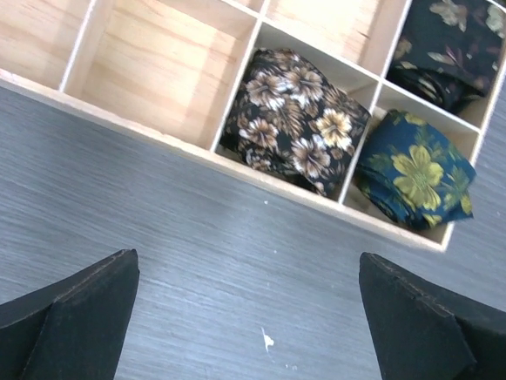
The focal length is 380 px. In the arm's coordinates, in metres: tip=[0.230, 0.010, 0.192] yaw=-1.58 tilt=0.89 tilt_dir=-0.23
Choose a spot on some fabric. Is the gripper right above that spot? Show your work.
Fabric: at (296, 122)
Where the gripper would land: (196, 229)
Offset right in the image ≈ 0.060 m
Offset up in the image ≈ 0.078 m
Image right, in the arm's axes = (cos(yaw), sin(yaw)) = (cos(-1.58), sin(-1.58)) = (-0.009, -1.000)
Image up, in the arm's axes = (-sin(yaw), cos(yaw)) = (1.000, -0.009)
Move = offset right × image right + offset up × image up = 0.060 × (-0.009, -1.000) + 0.078 × (1.000, -0.009) = (0.077, -0.061) m
New position = tip + move = (0.230, 0.010) + (0.077, -0.061) = (0.307, -0.051) m
Distance to move = √(0.077² + (-0.061)²) = 0.098 m
Lined up (within 0.02 m)? 0.098 ≥ 0.02, so no
